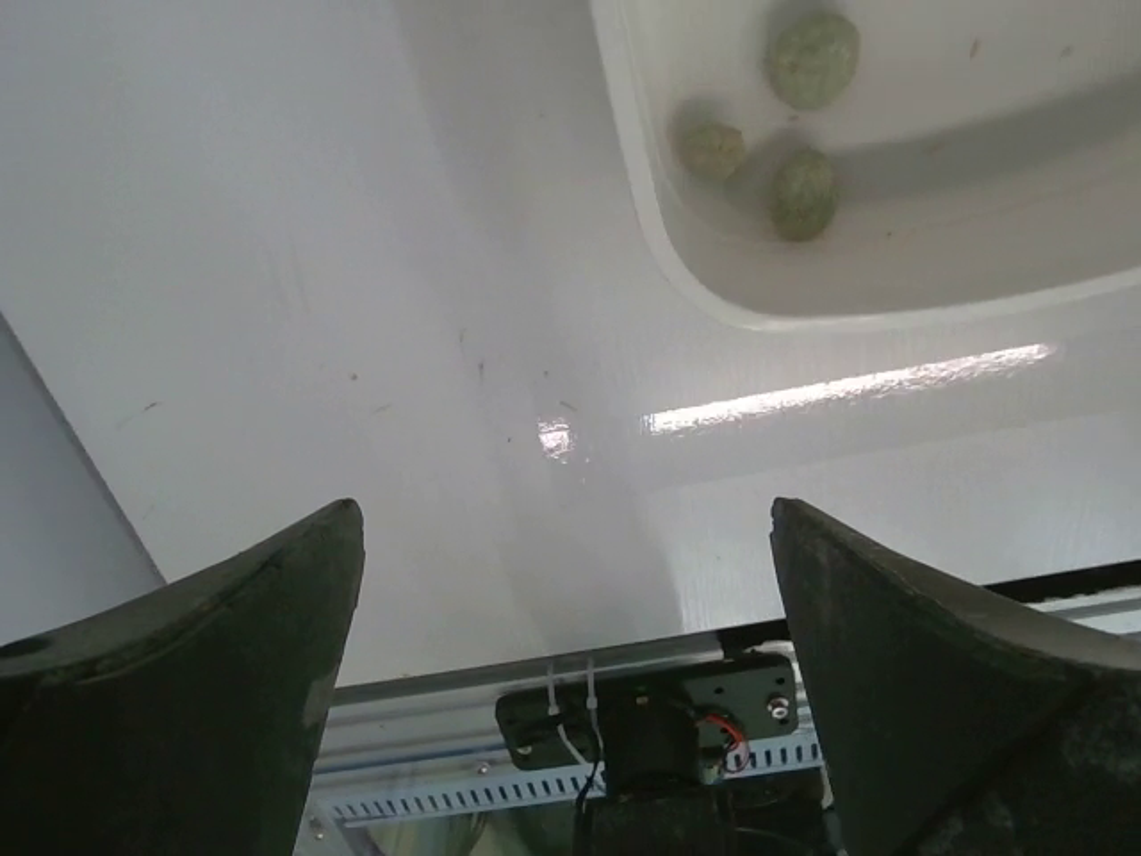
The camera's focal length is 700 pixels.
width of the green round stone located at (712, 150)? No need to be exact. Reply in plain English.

Something like 3 centimeters.

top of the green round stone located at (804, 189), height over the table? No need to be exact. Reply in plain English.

Its top is 2 centimeters up.

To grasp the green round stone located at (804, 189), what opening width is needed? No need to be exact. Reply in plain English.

Approximately 3 centimeters.

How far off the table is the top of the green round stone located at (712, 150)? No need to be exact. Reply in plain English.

Its top is 2 centimeters up.

